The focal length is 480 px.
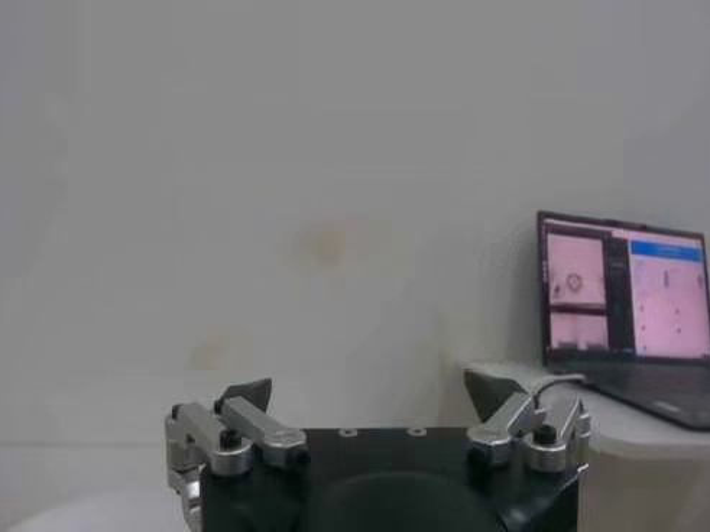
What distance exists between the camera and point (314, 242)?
758 millimetres

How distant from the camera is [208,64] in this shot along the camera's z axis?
0.720 m

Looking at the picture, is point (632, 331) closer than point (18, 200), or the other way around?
point (18, 200)

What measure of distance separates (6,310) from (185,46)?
459mm

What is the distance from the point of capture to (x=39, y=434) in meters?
0.662

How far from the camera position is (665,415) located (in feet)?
1.725

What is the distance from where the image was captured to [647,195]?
902 millimetres

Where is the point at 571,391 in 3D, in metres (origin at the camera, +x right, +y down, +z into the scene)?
(0.284, 0.164, 0.621)

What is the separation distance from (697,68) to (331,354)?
0.889m

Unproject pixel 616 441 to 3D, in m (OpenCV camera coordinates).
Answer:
(0.253, 0.170, 0.457)

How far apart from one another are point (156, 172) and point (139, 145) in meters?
0.046

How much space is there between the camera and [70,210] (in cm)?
67.6

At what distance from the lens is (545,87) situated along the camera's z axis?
851 mm

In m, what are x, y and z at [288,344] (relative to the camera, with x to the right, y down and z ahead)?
(-0.105, 0.124, 0.749)

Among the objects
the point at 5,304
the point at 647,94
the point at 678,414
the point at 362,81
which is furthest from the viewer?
the point at 647,94

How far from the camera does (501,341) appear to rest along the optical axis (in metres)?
0.835

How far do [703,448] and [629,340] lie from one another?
1.160 ft

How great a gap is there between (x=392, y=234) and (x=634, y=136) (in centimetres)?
51.0

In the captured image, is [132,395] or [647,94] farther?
[647,94]

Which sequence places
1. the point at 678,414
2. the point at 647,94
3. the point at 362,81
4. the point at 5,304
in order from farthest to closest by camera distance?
the point at 647,94 > the point at 362,81 > the point at 5,304 > the point at 678,414

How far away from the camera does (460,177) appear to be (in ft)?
2.673

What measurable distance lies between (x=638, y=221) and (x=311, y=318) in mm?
642

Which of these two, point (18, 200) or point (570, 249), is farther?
point (570, 249)
